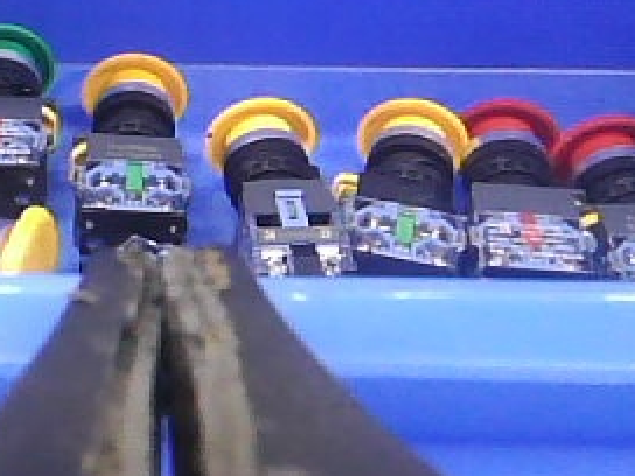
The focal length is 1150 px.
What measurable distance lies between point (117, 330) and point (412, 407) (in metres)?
0.064

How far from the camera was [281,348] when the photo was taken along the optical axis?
93 mm

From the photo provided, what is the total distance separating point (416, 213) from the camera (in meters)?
0.367

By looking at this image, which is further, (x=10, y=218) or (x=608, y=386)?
(x=10, y=218)

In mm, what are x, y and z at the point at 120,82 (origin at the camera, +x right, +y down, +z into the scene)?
(-69, -54, 398)

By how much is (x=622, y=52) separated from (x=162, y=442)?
1.332 feet

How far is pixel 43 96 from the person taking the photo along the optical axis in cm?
42.6

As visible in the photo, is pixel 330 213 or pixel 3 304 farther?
pixel 330 213

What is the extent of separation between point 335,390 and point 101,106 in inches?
12.54

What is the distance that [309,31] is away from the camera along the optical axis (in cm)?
45.6

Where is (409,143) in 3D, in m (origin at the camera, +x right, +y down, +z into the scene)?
(0.031, -0.032, 0.390)

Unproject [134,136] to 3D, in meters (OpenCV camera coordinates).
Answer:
(-0.060, -0.033, 0.377)

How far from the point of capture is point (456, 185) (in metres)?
0.397

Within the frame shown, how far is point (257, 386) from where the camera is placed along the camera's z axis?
87 millimetres

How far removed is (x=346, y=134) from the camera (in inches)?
17.33

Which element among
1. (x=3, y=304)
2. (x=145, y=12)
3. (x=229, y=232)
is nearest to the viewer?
(x=3, y=304)

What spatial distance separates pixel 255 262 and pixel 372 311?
0.660 feet

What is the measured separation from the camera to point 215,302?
10.0cm

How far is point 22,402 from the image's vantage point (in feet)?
0.272

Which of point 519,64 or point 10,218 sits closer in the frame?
point 10,218

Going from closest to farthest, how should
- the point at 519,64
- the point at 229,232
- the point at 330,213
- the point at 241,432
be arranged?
the point at 241,432, the point at 330,213, the point at 229,232, the point at 519,64

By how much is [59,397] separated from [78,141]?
30.2 cm

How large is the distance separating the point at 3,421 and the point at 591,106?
16.45 inches
